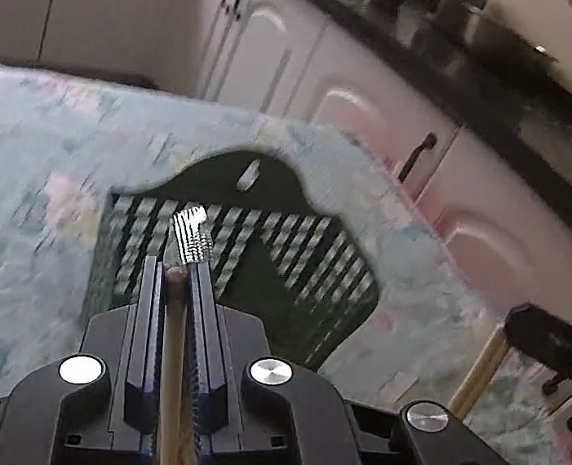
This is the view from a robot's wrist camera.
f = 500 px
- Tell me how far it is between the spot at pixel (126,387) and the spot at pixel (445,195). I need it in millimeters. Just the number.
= 721
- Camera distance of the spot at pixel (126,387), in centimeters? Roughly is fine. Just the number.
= 8
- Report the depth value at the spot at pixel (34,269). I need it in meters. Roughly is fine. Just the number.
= 0.36
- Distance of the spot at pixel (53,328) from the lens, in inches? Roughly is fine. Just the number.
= 13
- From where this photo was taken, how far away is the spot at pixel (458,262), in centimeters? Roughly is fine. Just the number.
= 72
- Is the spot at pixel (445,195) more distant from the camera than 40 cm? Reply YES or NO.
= YES.
